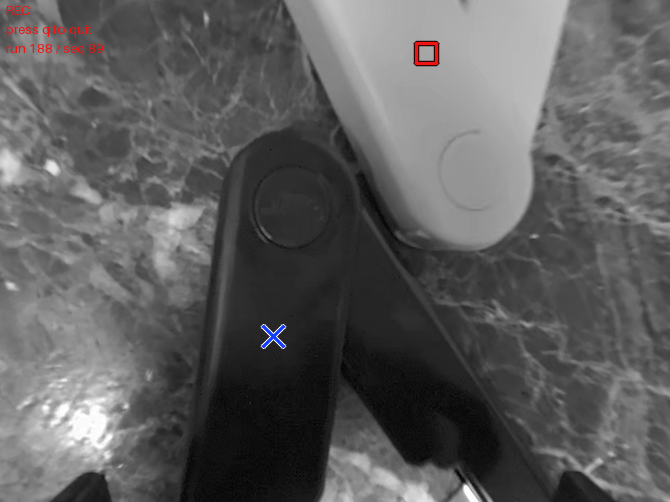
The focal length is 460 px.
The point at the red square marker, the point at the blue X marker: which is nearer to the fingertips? The point at the blue X marker
